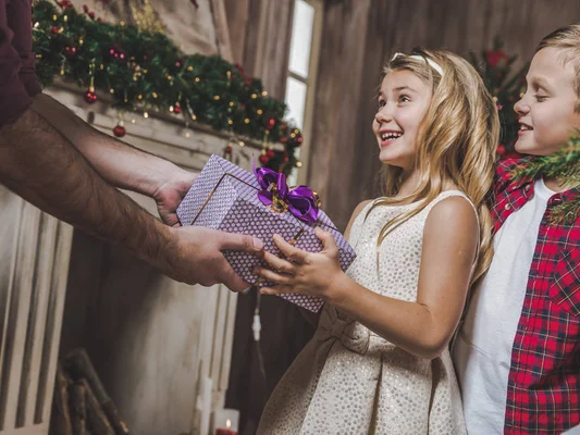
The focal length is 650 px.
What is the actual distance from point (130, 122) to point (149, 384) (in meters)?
1.24

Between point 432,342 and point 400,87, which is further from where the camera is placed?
point 400,87

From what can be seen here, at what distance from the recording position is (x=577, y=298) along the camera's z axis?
50.8 inches

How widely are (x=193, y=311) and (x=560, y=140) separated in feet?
6.50

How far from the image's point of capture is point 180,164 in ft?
8.87

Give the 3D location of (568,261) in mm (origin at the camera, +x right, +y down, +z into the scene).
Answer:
(561, 89, 1316)

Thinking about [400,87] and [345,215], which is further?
[345,215]

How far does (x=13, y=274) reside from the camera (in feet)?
7.12

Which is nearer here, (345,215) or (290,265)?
(290,265)

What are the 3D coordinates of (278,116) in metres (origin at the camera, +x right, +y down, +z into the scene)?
(-0.06, -0.47, 3.06)

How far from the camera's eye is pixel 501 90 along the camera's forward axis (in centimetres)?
338

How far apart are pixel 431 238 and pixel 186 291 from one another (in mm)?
1839

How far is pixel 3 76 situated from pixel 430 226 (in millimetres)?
849

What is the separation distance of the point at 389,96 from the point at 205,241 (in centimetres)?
61

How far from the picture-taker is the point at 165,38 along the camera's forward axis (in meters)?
2.51

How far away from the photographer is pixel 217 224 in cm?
130

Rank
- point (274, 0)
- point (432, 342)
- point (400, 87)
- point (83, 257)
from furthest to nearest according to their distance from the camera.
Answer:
point (274, 0), point (83, 257), point (400, 87), point (432, 342)

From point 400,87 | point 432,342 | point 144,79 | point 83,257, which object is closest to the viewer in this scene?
point 432,342

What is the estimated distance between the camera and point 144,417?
2.99 m

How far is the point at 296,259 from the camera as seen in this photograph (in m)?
1.27

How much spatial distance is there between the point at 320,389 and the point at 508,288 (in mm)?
457

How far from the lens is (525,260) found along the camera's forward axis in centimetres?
140

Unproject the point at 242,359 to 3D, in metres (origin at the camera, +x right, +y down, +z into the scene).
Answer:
(-0.27, 0.79, 3.64)
